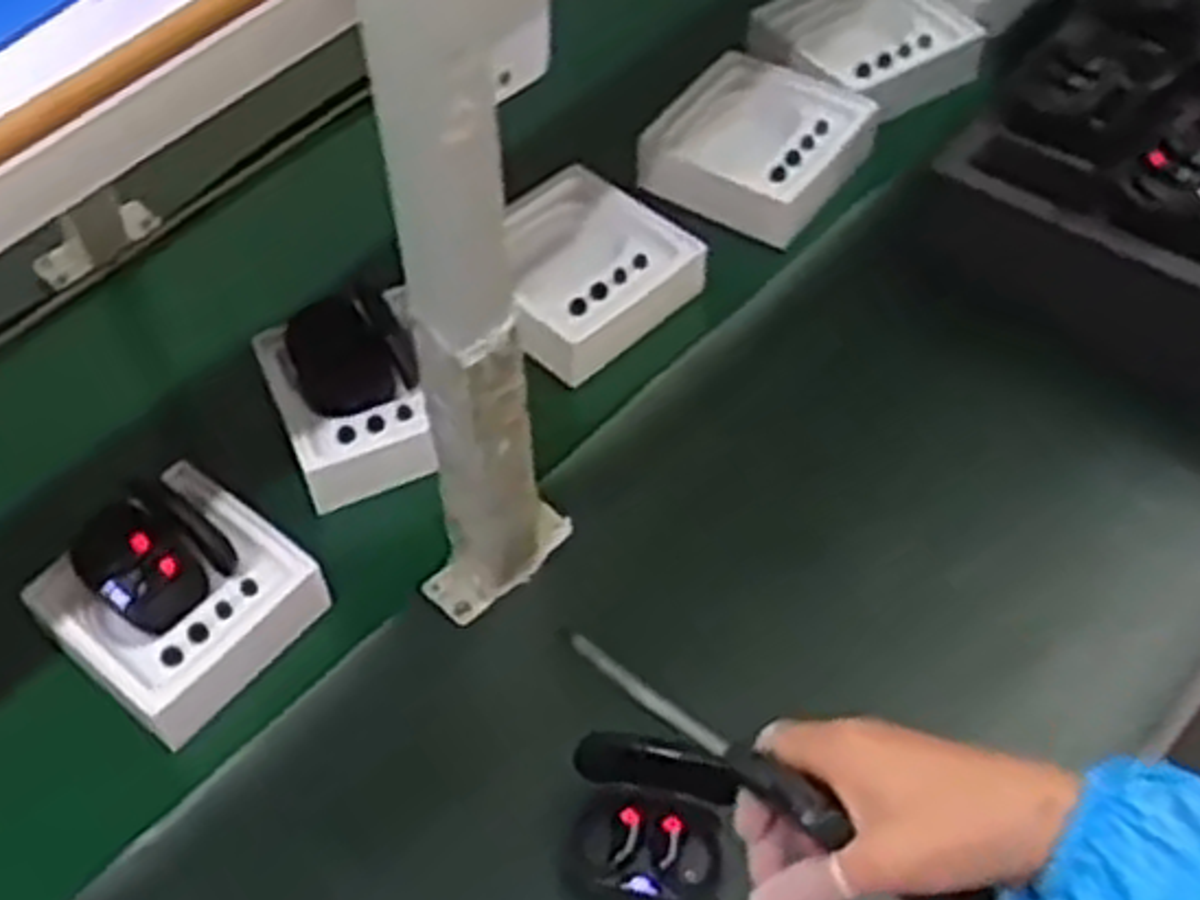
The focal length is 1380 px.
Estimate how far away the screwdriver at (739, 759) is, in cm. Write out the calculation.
Edge pixels: (573, 632), (847, 843)
True size parallel to the image plane ~ 14.0 cm
Apparent size = sqrt((847 - 573)**2 + (843 - 632)**2) = 346 px
Distance = focal length * true size / apparent size = 1380 * 14.0 / 346 = 55.8 cm
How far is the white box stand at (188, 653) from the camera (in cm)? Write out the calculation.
Edge pixels: (94, 681), (266, 519)
True size parallel to the image plane ~ 14.7 cm
Apparent size = sqrt((266 - 94)**2 + (681 - 519)**2) = 236 px
Distance = focal length * true size / apparent size = 1380 * 14.7 / 236 = 86.0 cm
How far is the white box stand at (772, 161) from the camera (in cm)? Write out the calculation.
Edge pixels: (668, 105), (845, 182)
True size parallel to the image plane ~ 14.8 cm
Apparent size = sqrt((845 - 668)**2 + (182 - 105)**2) = 193 px
Distance = focal length * true size / apparent size = 1380 * 14.8 / 193 = 105.8 cm
